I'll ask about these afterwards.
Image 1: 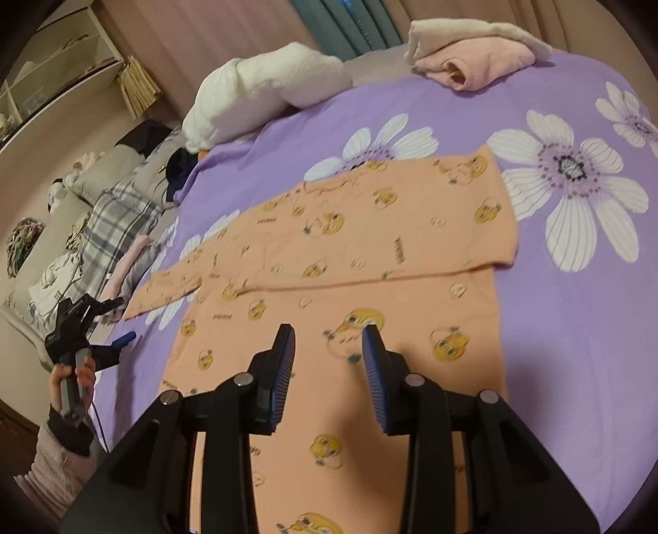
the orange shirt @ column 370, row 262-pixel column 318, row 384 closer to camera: pixel column 318, row 384
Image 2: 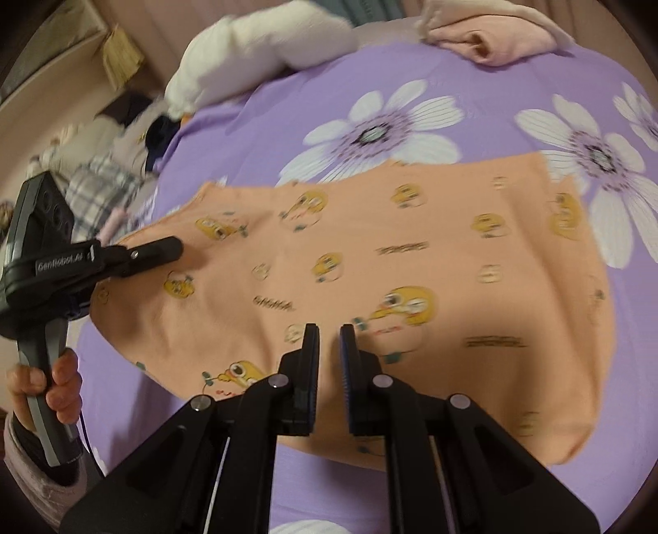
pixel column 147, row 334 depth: 15 centimeters
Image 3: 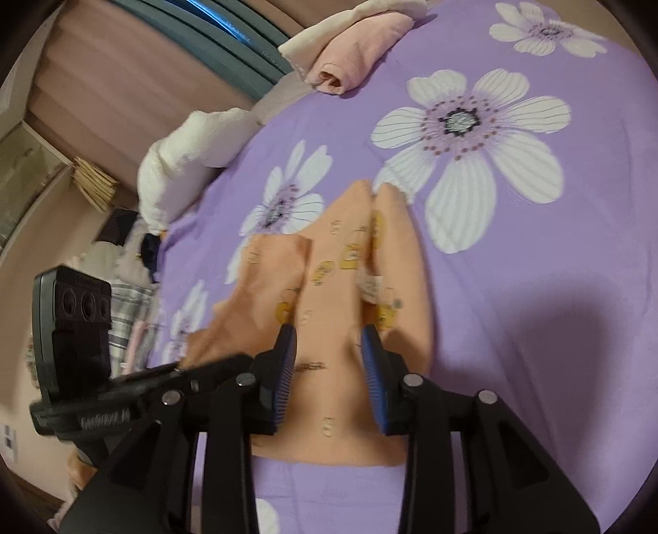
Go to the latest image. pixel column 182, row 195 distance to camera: 56 centimeters
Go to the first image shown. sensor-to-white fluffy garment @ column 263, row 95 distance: 44 centimeters
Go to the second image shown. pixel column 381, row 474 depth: 10 centimeters
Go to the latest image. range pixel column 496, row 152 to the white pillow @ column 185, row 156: 55 centimeters
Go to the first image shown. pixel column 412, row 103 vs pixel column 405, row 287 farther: pixel column 412, row 103
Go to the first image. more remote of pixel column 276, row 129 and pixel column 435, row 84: pixel column 276, row 129
